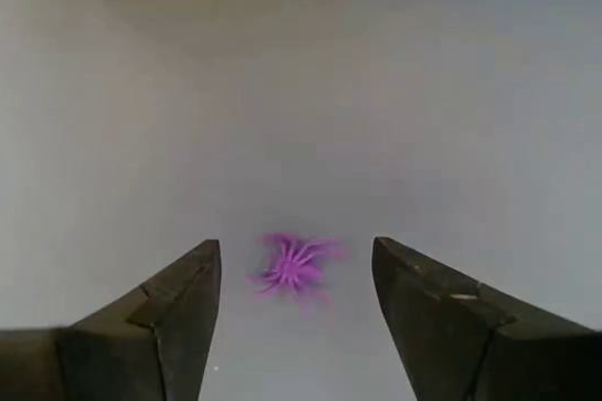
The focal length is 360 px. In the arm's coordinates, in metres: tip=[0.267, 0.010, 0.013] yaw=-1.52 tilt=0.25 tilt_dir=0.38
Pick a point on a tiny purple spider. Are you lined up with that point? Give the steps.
Tiny purple spider: at (293, 272)
Spot straight below the gripper: (294, 248)
Offset right in the picture: about 0.000 m
Offset up in the picture: about -0.008 m
Picture right, in the arm's axes = (cos(yaw), sin(yaw)) = (cos(-1.52), sin(-1.52)) = (0.051, -0.999)
Picture up, in the arm's axes = (-sin(yaw), cos(yaw)) = (0.999, 0.051)
Move = offset right * picture right + offset up * picture up = 0.000 * (0.051, -0.999) + (-0.008) * (0.999, 0.051) = (-0.008, 0.000) m
New position = tip + move = (0.267, 0.010) + (-0.008, 0.000) = (0.259, 0.010) m
Length of the move = sqrt((-0.008)^2 + 0.000^2) = 0.008 m
Lined up (within 0.02 m)? 0.008 < 0.02, so yes
